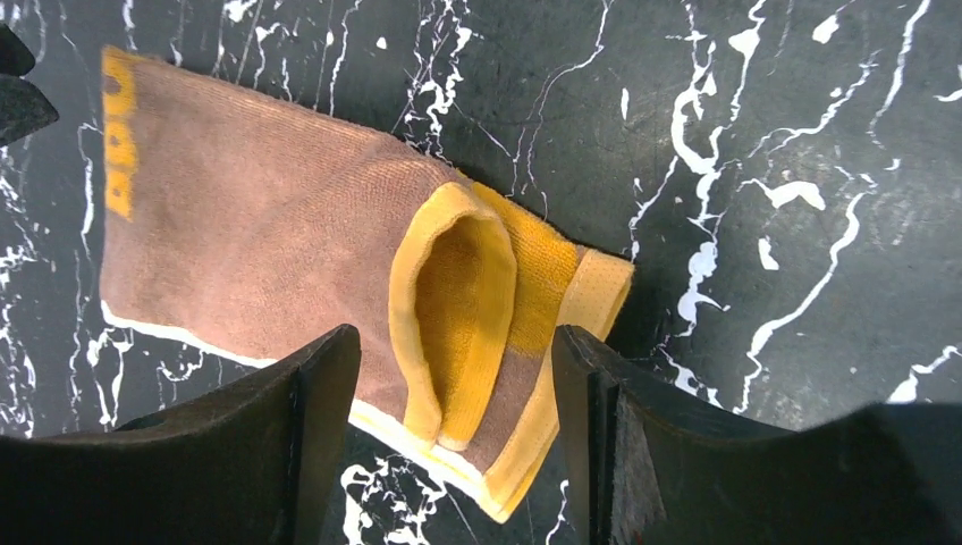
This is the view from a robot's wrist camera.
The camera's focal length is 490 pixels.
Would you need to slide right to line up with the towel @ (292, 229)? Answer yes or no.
no

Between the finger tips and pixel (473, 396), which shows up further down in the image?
pixel (473, 396)

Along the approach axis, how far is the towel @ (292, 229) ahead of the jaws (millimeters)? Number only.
67

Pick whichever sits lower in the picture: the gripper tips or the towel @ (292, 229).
the gripper tips

